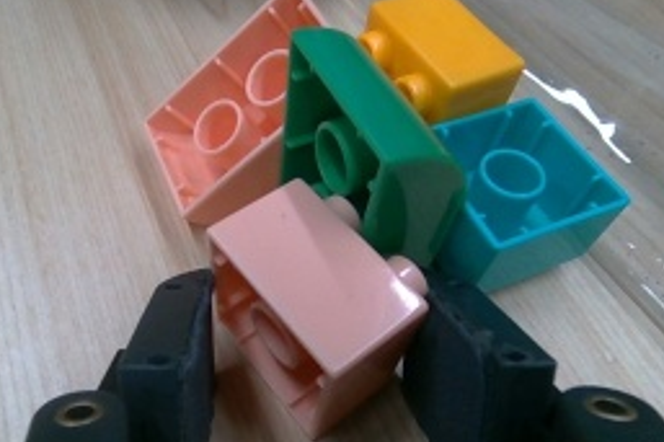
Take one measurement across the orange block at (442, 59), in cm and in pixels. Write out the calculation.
Physical size ≈ 3.4 cm
Edges: (384, 0), (491, 108)
Size in pixels = √((491 - 384)² + (108 - 0)²) = 152 px
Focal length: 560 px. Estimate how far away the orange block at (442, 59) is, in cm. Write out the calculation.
Distance = focal length × physical size / size in pixels = 560 × 3.4 / 152 = 12.5 cm
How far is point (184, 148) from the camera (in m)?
0.13
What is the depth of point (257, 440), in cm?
10.4
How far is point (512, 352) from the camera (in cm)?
6.7
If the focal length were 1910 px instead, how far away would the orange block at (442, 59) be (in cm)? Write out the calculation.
Distance = focal length × physical size / size in pixels = 1910 × 3.4 / 152 = 42.7 cm
